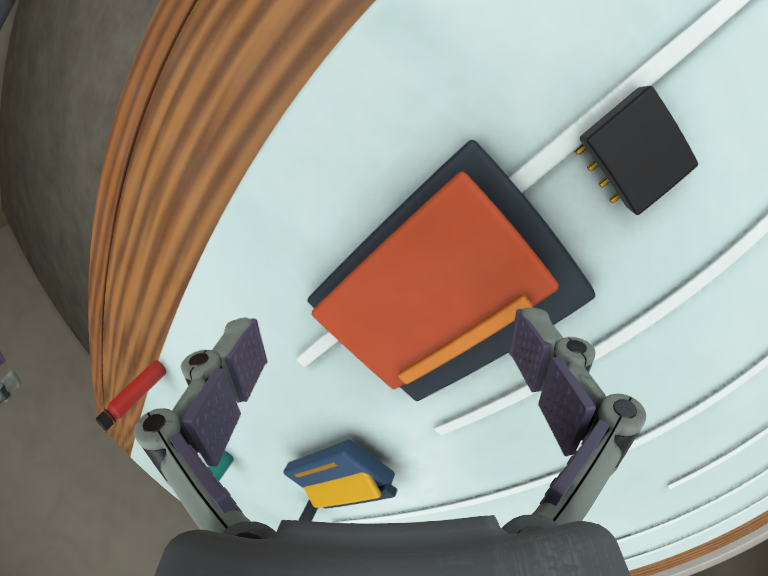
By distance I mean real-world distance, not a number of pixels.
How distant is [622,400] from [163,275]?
441 mm

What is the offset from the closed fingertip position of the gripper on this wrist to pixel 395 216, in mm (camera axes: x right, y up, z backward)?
(5, 62, -56)

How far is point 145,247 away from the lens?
13.60 inches

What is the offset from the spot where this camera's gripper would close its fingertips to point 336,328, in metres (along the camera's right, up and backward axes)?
(-0.032, -0.007, -0.083)

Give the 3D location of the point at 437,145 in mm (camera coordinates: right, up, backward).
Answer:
(31, 81, -182)

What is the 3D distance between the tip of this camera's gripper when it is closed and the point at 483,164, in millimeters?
102

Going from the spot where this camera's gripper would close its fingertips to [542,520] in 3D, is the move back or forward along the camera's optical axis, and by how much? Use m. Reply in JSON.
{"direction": "back", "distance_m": 0.087}

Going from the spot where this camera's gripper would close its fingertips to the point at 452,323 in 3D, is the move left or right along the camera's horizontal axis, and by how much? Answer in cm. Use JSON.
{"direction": "right", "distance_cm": 3.8}

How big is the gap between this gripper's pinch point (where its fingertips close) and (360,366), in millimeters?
152

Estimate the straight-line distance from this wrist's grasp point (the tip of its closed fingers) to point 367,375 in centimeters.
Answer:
15.7

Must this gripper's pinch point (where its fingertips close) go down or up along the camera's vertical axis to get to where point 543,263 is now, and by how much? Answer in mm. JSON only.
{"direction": "up", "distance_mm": 34}

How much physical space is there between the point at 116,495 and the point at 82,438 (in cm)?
71.8

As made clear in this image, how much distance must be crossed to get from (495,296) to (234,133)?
0.235 m

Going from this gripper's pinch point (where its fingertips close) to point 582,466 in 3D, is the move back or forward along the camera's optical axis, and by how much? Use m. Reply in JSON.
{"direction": "back", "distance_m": 0.076}

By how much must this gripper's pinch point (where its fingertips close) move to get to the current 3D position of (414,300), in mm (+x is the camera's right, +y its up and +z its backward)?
(16, 13, -55)

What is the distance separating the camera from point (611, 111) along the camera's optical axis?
131 millimetres

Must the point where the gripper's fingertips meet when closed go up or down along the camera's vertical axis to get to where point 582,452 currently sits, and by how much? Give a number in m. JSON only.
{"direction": "down", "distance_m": 0.019}

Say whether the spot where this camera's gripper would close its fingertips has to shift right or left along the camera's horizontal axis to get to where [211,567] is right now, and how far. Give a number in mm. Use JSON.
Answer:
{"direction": "left", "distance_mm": 27}

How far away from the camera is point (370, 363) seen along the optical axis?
22.8 cm

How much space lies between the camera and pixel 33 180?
1854 mm
